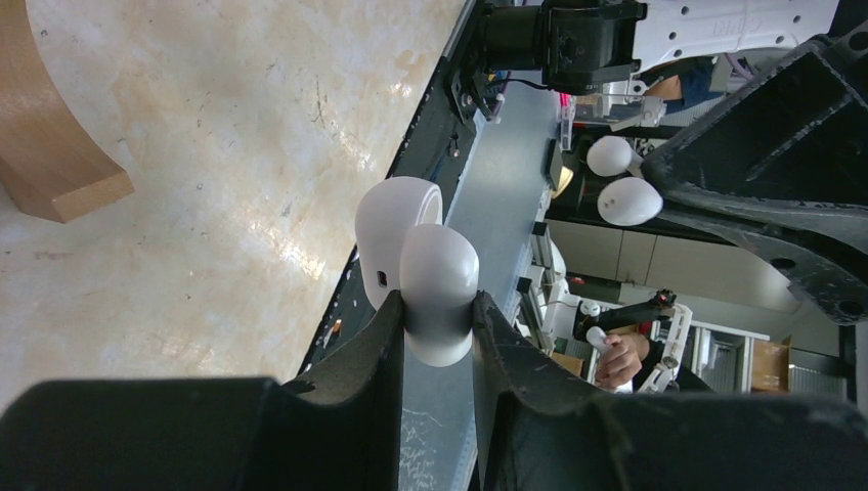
A robot computes the horizontal offset from the white earbud at pixel (627, 202) to the wooden arch block at pixel (61, 178) in image pixels, with x increasing rightward. Is that offset positive or negative?
Answer: negative
Where should a robot be, left or right of the wooden arch block at pixel (61, 178), to push it away from the side edge of the picture it's nearest?
Answer: left
